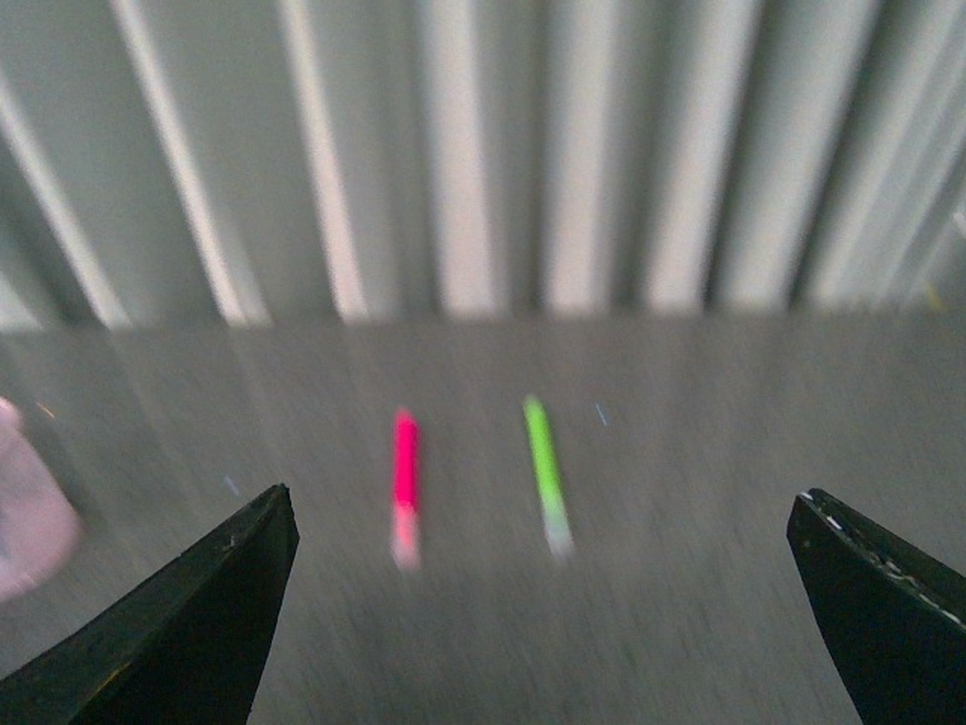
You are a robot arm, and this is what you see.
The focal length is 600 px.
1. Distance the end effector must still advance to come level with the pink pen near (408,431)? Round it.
About 32 centimetres.
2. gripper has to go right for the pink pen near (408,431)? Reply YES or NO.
NO.
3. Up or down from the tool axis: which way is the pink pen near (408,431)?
Down.
